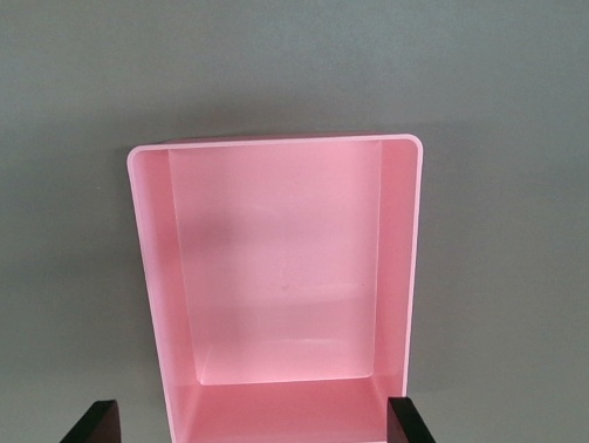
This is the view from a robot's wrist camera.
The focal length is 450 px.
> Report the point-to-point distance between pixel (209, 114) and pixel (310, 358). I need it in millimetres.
307 mm
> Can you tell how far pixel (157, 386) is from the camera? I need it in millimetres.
549 mm
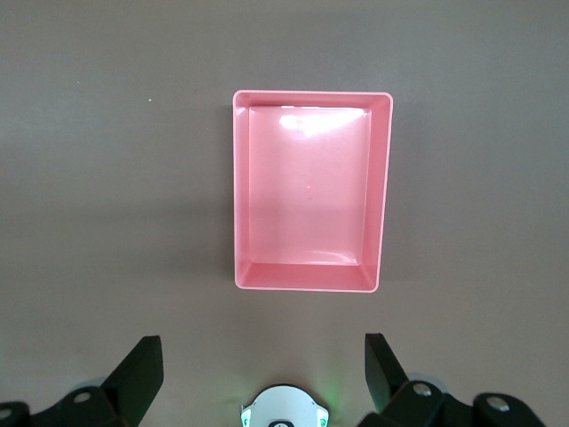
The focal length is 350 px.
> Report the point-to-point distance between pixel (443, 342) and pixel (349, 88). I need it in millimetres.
535 mm
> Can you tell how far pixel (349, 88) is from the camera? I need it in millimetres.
602 mm
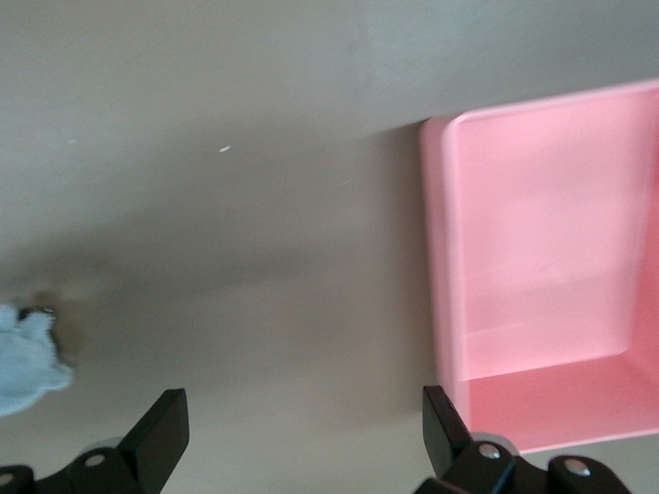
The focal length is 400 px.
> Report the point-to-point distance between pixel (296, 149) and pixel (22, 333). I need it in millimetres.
331 mm
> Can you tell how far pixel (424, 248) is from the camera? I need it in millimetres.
400 mm
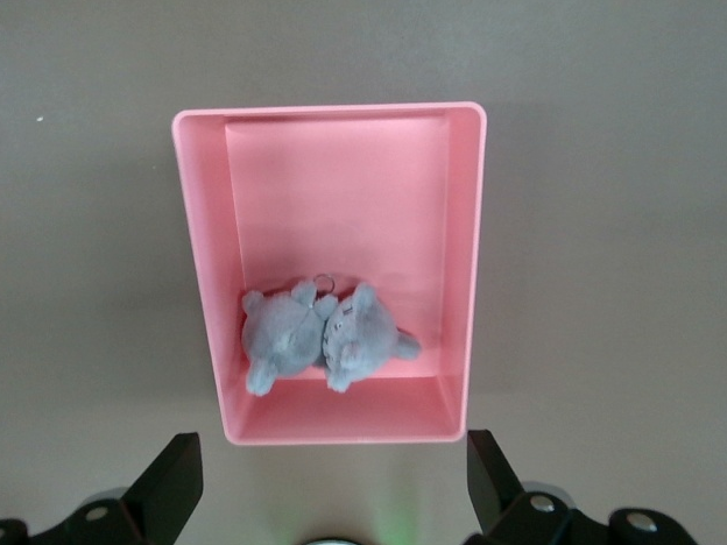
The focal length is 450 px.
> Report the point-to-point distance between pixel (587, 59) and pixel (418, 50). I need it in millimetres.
156 mm
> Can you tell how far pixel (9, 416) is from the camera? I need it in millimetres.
565 mm
